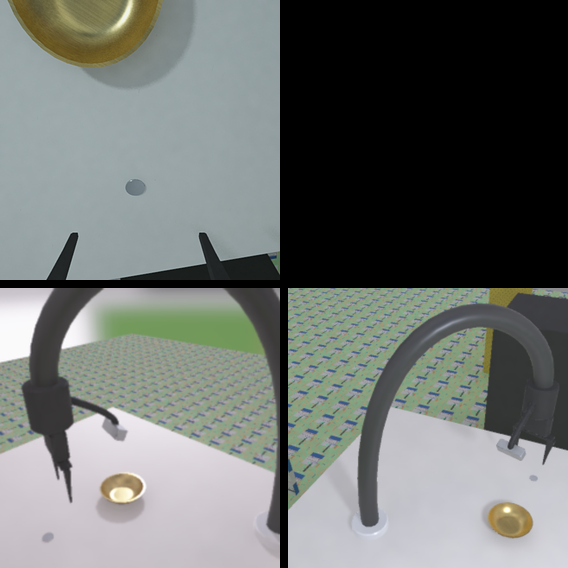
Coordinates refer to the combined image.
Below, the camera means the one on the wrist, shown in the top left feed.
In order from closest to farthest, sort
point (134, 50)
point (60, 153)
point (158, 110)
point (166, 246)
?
1. point (134, 50)
2. point (158, 110)
3. point (60, 153)
4. point (166, 246)

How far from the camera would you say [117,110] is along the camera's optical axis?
0.205 metres

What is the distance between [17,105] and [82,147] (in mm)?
75

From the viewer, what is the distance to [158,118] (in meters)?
0.208

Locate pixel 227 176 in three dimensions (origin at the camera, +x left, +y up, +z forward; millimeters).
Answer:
(-100, -42, 238)

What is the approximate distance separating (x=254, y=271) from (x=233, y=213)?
97.4 centimetres

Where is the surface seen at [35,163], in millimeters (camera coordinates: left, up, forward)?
(117, -26, 232)

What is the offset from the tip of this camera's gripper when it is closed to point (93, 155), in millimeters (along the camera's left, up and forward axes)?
(50, 42, 99)

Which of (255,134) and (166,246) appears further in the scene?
(166,246)

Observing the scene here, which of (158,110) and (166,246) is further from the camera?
(166,246)

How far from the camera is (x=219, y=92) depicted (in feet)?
0.644

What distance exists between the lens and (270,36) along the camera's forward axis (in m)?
0.175

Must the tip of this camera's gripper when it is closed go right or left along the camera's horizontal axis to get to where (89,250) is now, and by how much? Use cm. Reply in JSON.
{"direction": "left", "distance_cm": 7.0}

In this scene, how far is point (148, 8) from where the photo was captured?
152mm

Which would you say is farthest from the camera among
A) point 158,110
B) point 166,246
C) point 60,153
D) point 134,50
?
point 166,246

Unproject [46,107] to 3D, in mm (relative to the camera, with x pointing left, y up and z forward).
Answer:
(92, 32, 204)

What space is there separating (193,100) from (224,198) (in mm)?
131

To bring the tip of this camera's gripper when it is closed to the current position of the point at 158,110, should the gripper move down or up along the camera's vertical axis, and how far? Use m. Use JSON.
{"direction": "up", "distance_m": 0.087}

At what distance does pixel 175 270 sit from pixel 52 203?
1.052 meters

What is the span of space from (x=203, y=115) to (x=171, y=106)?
33 millimetres

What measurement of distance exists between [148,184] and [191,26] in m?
0.166

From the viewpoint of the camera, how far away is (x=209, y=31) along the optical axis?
0.571 ft

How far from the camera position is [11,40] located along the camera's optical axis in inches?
7.01

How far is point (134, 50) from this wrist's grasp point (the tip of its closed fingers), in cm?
12.8

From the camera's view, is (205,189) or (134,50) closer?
(134,50)

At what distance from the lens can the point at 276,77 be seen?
190 millimetres

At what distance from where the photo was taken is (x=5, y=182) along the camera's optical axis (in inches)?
9.59
